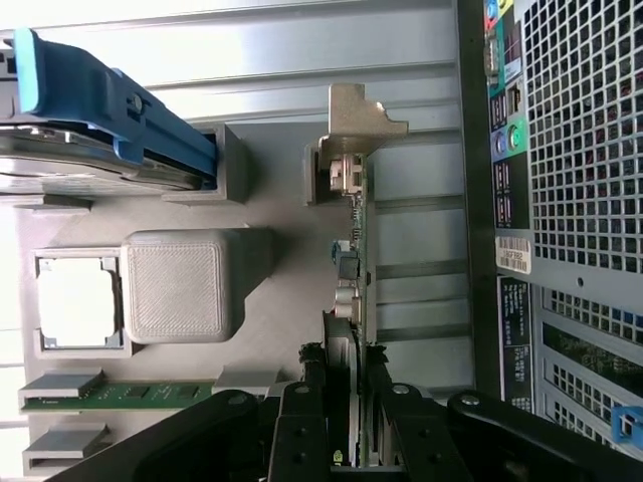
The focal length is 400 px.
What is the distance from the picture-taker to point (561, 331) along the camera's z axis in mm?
200

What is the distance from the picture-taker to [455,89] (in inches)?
9.25

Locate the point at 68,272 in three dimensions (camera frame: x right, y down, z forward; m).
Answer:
(-0.145, 0.015, 0.225)

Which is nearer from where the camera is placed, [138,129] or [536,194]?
[138,129]

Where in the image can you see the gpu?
(355,252)

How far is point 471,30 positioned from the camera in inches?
8.48

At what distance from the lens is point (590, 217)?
143mm

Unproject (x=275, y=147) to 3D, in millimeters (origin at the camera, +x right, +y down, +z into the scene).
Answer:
(-26, -59, 235)

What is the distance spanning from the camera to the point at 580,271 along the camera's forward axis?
152 mm

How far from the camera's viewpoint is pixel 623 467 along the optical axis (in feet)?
0.24

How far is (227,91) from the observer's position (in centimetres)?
23.9

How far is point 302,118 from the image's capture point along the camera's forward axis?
239 mm

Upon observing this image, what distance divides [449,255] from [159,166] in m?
0.17

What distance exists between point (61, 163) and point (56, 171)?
0.01 m

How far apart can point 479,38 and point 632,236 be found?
144mm

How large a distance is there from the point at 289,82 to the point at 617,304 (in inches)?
7.80

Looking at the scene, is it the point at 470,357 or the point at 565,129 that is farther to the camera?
the point at 470,357

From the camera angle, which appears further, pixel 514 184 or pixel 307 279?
pixel 307 279

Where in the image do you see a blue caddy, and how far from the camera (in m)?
(122, 110), 0.103 m
